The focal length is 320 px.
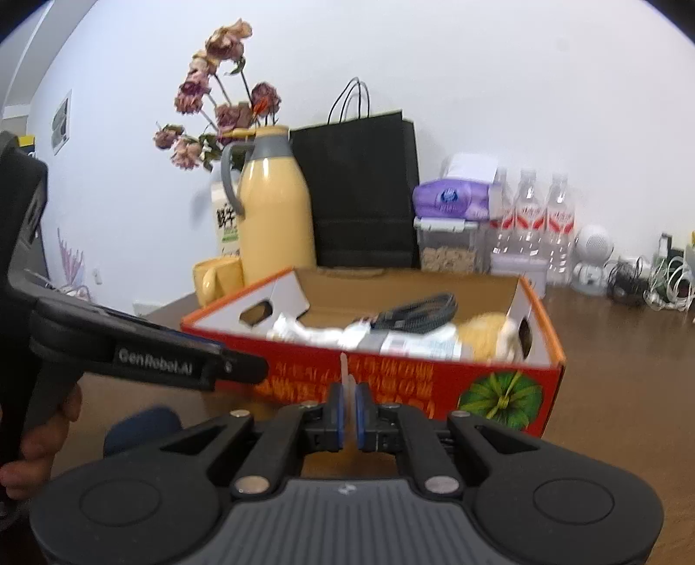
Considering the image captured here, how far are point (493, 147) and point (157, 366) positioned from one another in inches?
26.22

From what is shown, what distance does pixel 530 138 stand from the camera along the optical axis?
500 millimetres

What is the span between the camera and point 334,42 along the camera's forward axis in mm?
562

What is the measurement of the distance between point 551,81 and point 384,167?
0.420 meters

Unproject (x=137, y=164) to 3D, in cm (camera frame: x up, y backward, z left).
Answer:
(57.4, -94.2, 80.9)

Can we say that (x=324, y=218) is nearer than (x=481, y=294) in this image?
No

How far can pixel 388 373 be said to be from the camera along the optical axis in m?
0.215

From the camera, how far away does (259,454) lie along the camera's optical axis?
6.7 cm

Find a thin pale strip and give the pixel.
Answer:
(344,370)

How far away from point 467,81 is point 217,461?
2.385 ft

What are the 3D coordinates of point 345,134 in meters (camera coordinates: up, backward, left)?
(0.343, -0.551, 0.007)

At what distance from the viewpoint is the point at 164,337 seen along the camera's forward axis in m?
0.114

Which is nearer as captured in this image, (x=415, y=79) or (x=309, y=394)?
(x=309, y=394)

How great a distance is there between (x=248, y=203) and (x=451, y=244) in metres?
0.351

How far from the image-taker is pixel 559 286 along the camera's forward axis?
541 mm

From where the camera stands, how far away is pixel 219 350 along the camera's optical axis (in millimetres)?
133

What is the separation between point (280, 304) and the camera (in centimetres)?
43.6

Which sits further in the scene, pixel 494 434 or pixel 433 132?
pixel 433 132
